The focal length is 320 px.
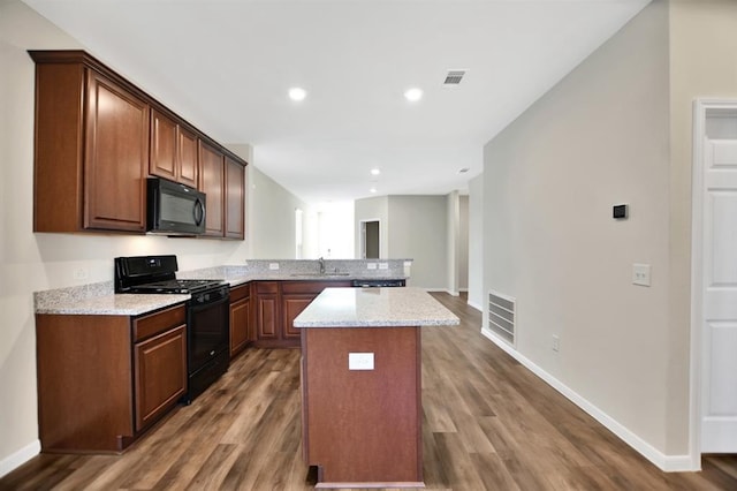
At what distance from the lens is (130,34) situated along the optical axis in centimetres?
212

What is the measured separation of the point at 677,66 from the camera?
5.94ft

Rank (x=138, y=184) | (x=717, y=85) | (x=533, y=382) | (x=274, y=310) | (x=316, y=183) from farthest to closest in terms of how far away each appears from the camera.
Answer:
(x=316, y=183), (x=274, y=310), (x=533, y=382), (x=138, y=184), (x=717, y=85)

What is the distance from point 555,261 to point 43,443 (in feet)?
12.8

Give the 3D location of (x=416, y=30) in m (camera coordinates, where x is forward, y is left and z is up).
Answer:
(2.09, -0.31, 1.39)

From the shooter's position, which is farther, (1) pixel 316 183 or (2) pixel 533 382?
(1) pixel 316 183

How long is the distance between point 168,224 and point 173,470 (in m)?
1.76

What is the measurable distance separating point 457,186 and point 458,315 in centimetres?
307

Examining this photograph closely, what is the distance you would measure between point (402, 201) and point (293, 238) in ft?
10.7

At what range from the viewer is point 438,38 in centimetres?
217

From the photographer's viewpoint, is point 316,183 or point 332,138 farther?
point 316,183

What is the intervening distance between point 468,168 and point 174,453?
550 cm

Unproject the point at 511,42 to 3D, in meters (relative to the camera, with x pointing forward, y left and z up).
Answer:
(2.21, -0.98, 1.39)

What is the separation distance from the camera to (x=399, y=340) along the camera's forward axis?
1.72 metres

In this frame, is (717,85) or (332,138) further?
(332,138)

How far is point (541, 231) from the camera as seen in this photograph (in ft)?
10.0

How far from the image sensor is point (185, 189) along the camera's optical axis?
9.61 ft

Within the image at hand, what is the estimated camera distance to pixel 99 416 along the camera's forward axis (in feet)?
6.60

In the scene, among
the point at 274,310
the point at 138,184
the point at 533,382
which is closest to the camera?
the point at 138,184

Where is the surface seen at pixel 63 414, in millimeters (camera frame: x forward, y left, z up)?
(2004, 1891, -1047)

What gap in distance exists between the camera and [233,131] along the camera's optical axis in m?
3.92

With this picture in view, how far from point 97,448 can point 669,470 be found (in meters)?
3.39

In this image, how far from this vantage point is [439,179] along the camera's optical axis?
262 inches
